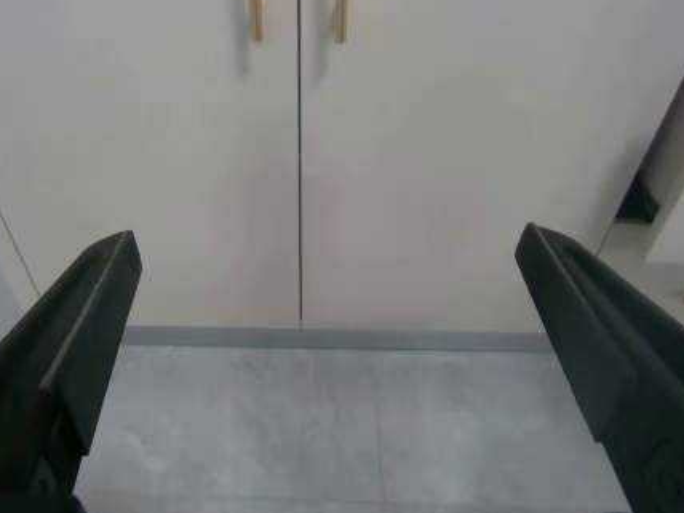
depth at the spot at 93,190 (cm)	62.7
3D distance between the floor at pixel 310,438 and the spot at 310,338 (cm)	18.1
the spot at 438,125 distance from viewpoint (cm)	60.7
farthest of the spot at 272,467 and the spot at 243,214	spot at 272,467
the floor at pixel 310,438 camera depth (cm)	82.5
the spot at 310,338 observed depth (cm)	93.4
